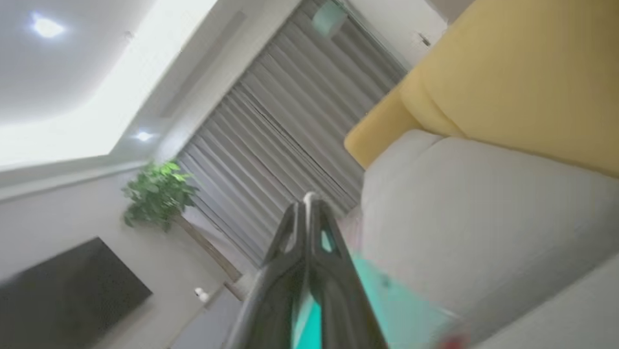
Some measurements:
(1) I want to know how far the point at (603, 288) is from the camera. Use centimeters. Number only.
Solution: 30.8
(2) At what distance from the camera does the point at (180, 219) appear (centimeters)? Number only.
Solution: 353.9
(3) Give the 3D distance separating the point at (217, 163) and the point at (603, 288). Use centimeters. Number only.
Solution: 396.3
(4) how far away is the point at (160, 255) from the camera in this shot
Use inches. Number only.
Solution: 122.9
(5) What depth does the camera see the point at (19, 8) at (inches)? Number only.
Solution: 70.4
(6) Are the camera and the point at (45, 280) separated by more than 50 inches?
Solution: yep
